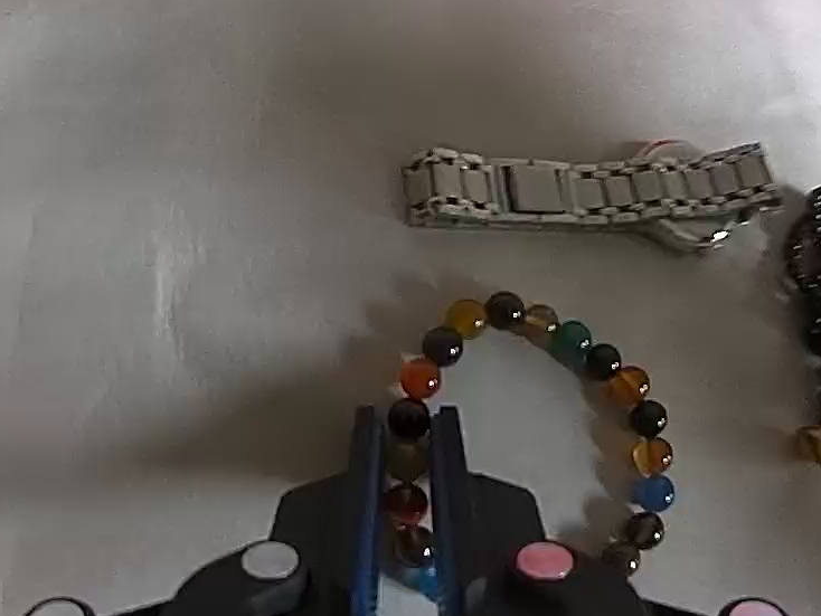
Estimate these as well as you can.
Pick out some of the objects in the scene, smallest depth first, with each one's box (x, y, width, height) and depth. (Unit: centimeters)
1. colorful bead bracelet: [381, 291, 295, 302], 12.2 cm
2. silver metal wristwatch: [402, 142, 380, 108], 15.7 cm

